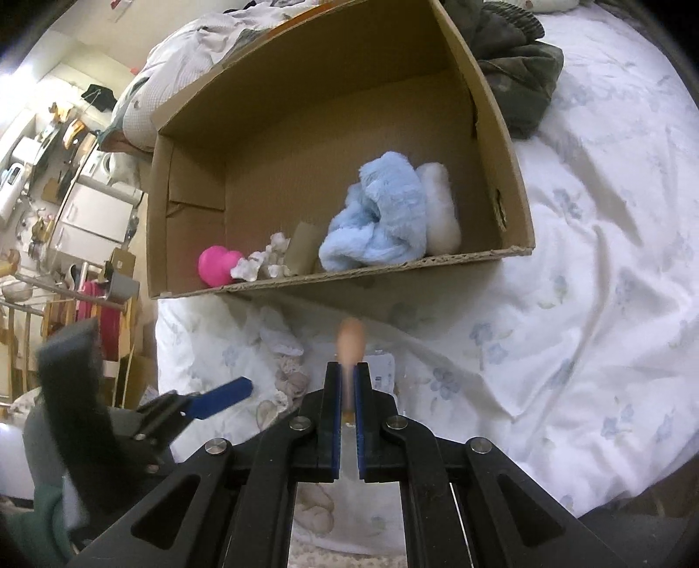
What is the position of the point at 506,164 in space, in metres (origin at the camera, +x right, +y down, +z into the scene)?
(0.068, -0.059, 0.089)

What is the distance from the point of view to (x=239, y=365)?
248mm

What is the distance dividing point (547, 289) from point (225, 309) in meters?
0.298

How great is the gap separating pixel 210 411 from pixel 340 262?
0.148 meters

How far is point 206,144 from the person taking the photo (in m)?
0.243

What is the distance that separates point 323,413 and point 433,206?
0.129 metres

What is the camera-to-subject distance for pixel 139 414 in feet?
0.459

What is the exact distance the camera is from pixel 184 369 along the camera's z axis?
291mm

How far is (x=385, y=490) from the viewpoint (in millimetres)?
164

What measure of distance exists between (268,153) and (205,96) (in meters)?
0.101

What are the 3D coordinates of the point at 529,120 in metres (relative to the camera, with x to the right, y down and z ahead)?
(0.158, -0.158, 0.152)

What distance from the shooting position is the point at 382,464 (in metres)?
0.063

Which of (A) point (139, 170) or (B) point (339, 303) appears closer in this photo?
(B) point (339, 303)

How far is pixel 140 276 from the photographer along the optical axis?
1551 mm

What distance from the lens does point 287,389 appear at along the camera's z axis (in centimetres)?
21.2

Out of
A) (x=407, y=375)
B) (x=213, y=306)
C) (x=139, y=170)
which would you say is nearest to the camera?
(x=407, y=375)

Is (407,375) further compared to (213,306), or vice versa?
(213,306)

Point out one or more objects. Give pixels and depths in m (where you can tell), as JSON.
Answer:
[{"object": "white flowered bedsheet", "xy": [589, 306]}, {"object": "label", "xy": [384, 371], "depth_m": 0.181}, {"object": "small cream scrunchie", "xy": [262, 264], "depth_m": 0.220}, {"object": "dark camouflage garment", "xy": [511, 57]}, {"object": "blue fluffy cloth", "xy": [380, 222], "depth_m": 0.165}, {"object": "cardboard box", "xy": [515, 183], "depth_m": 0.083}]
